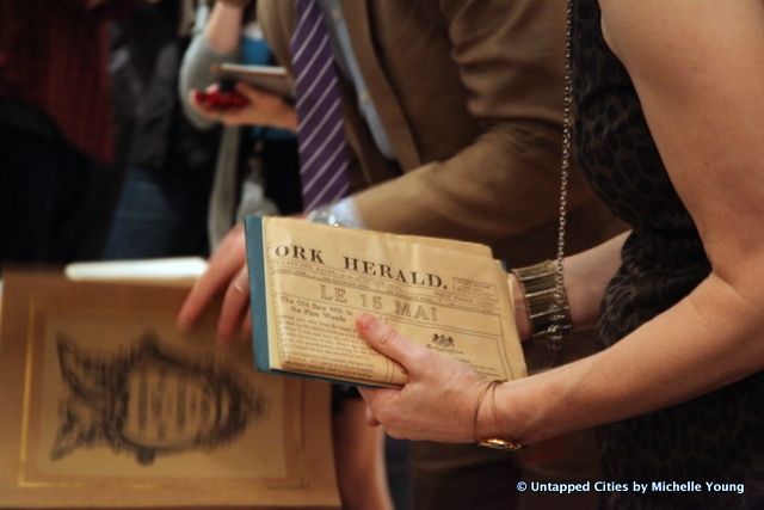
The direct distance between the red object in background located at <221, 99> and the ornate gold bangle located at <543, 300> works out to 0.72 m.
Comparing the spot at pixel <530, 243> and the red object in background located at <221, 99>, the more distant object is the red object in background located at <221, 99>.
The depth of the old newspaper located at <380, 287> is 1.66 m.
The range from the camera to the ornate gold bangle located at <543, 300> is 1.80 m.
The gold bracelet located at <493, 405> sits 1.65 m from the camera.
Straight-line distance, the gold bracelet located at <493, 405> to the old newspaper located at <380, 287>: 0.14 m.
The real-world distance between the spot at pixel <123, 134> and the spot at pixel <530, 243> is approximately 1.43 m.
